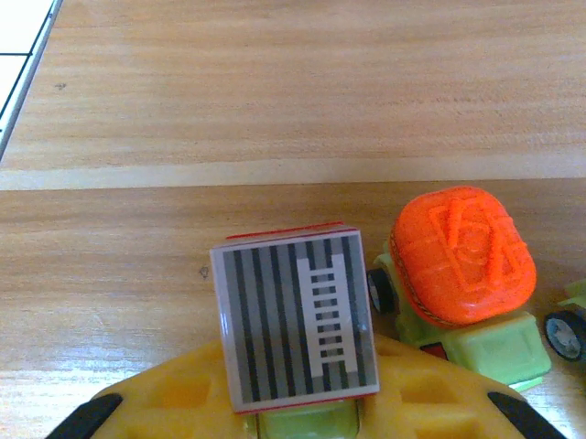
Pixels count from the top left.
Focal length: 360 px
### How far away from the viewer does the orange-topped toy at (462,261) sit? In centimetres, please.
7.3 centimetres

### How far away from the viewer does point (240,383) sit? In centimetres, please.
6.4 centimetres

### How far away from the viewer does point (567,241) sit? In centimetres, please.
11.0 centimetres

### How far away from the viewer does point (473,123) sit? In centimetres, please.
13.0 centimetres

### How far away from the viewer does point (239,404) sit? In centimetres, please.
6.4 centimetres

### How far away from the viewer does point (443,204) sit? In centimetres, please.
8.0 centimetres

